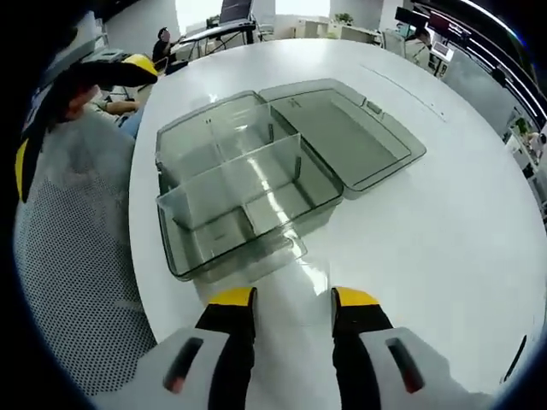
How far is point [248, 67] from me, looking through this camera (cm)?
33 cm

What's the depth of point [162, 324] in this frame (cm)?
10 cm

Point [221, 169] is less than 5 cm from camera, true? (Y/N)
N

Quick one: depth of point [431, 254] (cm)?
13 cm

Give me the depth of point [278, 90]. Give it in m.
0.18 m

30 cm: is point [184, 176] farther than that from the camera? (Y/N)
N

